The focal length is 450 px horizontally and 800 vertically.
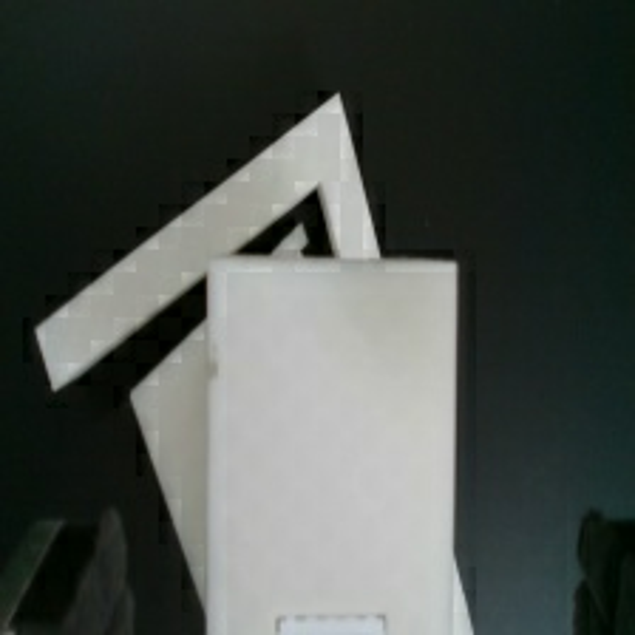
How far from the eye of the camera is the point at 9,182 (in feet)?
0.82

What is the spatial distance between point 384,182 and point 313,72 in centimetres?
5.6

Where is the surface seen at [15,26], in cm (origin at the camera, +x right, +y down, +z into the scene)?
(-17.0, -8.9, 24.7)

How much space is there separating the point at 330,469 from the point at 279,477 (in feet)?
0.04

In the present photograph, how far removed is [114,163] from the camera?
255mm

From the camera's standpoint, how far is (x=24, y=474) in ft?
0.84

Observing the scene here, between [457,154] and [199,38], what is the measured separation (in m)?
0.16

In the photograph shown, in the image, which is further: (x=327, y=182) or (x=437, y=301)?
(x=327, y=182)

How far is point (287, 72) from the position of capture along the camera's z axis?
0.26 meters

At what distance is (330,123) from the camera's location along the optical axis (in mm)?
241

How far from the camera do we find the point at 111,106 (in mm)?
254

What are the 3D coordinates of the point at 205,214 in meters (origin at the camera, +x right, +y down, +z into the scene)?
(-0.061, -0.029, 0.233)

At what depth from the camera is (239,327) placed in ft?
0.33

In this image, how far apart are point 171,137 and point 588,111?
253 millimetres

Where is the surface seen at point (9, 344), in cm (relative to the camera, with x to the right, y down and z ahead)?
(-17.6, 1.0, 25.3)

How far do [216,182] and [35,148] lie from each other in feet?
0.33

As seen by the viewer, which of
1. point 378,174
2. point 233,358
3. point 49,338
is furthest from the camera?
point 378,174

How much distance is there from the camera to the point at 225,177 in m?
0.26

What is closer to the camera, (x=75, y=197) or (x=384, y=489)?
(x=384, y=489)

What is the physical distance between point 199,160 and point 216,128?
0.046 feet

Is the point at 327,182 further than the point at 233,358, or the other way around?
the point at 327,182

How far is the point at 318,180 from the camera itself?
0.794 feet

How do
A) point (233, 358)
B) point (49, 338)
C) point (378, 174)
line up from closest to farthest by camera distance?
1. point (233, 358)
2. point (49, 338)
3. point (378, 174)
